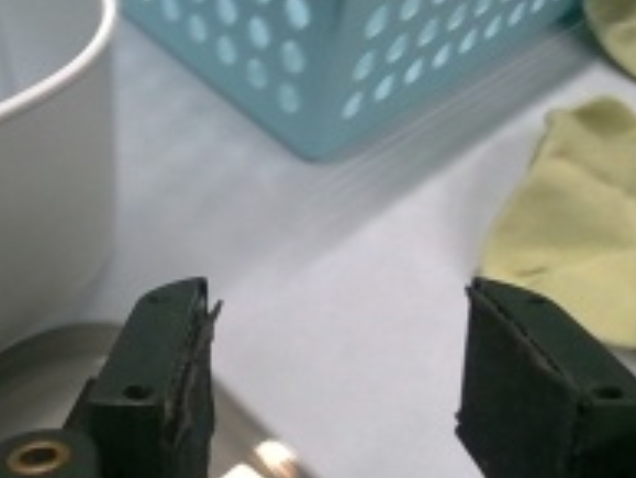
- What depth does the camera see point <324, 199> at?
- Approx. 23.4cm
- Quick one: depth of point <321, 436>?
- Approx. 18.1cm
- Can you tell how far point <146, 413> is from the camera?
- Approx. 6.1cm
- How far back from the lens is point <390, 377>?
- Approx. 19.5cm
